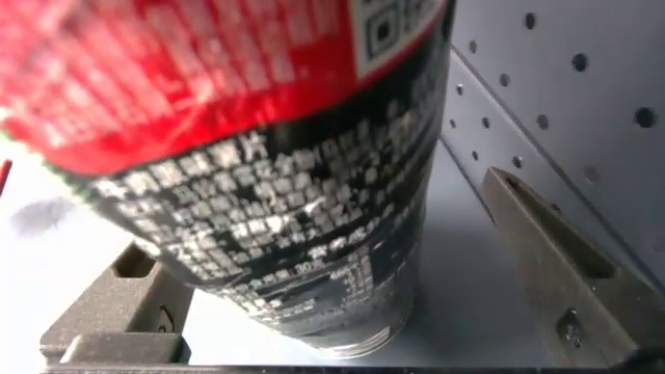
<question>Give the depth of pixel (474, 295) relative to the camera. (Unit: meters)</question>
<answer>0.175 m</answer>
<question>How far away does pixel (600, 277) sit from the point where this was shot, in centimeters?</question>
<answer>7.9 cm</answer>
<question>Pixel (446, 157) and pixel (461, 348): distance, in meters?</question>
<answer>0.118 m</answer>
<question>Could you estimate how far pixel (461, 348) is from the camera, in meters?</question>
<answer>0.162 m</answer>
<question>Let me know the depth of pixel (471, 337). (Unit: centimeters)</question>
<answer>16.4 cm</answer>
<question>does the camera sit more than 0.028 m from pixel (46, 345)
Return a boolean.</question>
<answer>true</answer>
